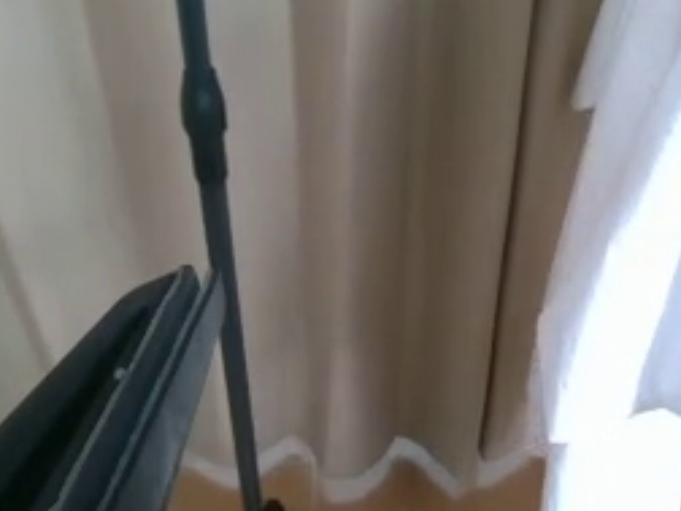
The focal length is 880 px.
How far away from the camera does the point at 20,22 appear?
0.96 metres

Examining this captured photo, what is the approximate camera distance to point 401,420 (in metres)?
1.35

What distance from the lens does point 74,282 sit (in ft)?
3.90

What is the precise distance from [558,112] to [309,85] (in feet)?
0.89

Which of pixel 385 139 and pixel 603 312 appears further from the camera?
pixel 385 139

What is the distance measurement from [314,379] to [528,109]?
1.693ft

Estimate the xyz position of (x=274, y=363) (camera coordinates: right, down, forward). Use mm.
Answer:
(-89, 153, 1272)

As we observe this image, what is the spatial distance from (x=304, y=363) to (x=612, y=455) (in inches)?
24.33

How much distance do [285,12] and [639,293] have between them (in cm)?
55.0

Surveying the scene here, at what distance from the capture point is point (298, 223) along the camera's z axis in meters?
1.12

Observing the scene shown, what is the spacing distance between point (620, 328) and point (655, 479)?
0.27m

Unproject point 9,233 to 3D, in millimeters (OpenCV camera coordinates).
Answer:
(-383, -23, 1115)

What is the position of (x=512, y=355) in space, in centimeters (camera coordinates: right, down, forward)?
(24.3, 14.0, 122.3)

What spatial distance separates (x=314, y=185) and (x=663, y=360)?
0.60 m

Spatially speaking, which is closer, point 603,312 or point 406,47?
point 603,312

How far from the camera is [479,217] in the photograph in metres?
1.06

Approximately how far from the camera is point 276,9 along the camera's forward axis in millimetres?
937

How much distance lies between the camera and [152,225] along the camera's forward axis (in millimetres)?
1124

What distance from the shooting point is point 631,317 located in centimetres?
53.3

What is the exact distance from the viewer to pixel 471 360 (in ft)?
3.98
